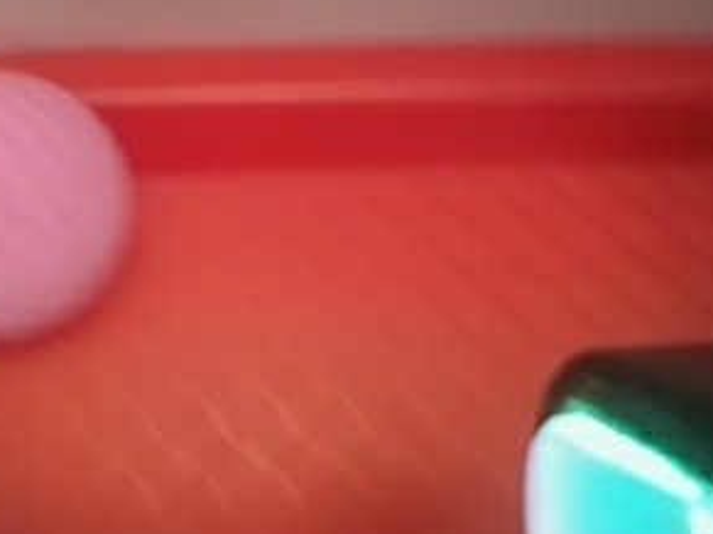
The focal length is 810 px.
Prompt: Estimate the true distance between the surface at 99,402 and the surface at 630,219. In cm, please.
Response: 10.6 centimetres

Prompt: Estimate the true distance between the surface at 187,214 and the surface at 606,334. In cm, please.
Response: 8.0 centimetres

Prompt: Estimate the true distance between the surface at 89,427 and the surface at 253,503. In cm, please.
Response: 3.1 centimetres

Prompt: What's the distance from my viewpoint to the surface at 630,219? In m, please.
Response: 0.164 metres

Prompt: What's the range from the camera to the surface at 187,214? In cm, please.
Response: 15.0 centimetres

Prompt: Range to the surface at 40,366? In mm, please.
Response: 138 millimetres

